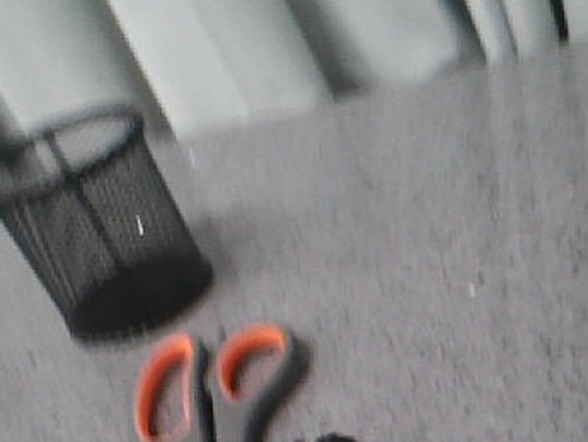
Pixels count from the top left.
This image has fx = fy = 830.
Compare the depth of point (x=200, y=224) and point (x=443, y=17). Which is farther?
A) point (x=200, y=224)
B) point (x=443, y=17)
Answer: B
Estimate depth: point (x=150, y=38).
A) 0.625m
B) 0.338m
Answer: A
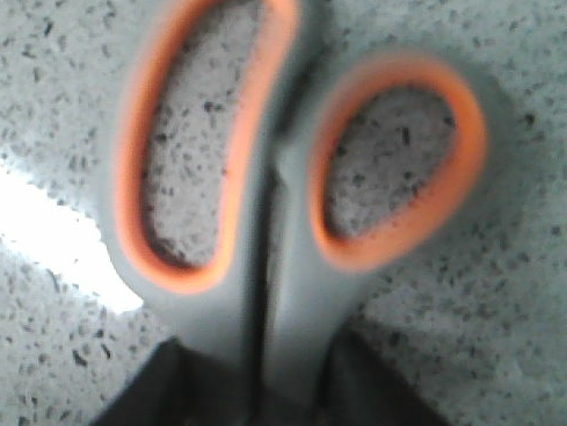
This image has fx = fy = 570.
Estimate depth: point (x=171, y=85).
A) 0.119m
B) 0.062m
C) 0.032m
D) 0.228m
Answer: A
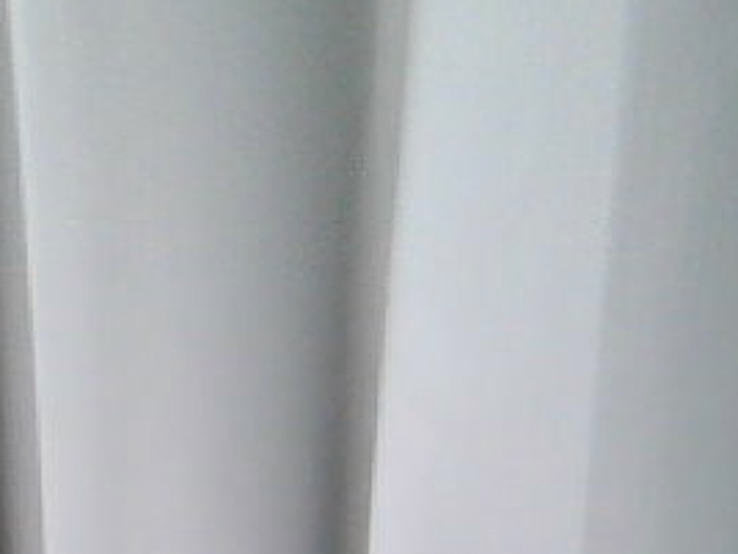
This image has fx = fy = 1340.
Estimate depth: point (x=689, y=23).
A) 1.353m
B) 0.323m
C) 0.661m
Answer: B
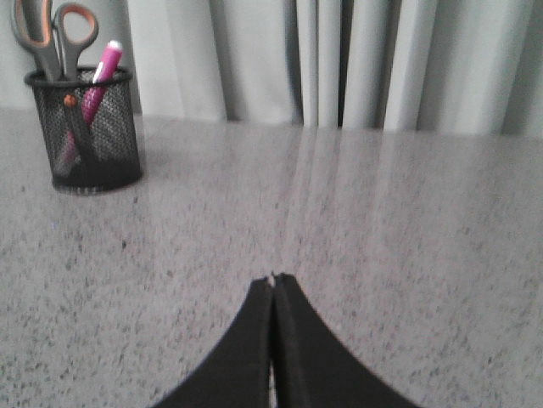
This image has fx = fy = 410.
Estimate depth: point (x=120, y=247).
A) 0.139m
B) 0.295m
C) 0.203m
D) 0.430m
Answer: B
